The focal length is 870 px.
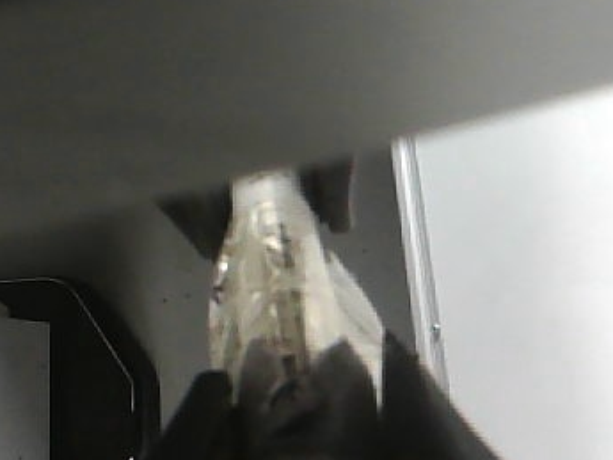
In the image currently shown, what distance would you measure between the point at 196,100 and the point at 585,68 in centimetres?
5.0

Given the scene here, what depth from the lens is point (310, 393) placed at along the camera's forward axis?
11.2cm

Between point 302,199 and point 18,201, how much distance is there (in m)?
0.048

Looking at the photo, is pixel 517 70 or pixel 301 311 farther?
pixel 301 311

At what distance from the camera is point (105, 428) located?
990mm

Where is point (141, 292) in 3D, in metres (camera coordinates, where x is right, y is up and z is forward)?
(-0.221, -0.083, 1.173)

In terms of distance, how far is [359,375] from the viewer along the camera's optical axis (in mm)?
117

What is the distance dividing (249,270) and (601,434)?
25.7cm

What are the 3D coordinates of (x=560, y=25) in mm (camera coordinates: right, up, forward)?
(28, 23, 98)

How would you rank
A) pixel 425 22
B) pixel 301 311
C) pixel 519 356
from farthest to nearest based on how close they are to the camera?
pixel 519 356
pixel 301 311
pixel 425 22

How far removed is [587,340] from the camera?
14.30 inches

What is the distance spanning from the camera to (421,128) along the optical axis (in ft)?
0.399

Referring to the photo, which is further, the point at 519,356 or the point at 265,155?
the point at 519,356

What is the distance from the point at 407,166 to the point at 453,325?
91 millimetres

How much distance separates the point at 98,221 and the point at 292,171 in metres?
1.082

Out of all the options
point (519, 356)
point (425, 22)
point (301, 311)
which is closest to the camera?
point (425, 22)

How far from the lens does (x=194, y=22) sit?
3.86 inches

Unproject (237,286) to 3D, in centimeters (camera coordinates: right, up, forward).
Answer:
(-1.1, -0.9, 14.4)

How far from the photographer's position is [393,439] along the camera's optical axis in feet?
0.312

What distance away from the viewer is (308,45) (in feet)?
0.334

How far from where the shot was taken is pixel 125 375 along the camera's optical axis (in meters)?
1.040

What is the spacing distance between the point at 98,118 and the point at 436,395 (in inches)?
2.31

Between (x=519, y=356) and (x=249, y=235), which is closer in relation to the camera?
(x=249, y=235)
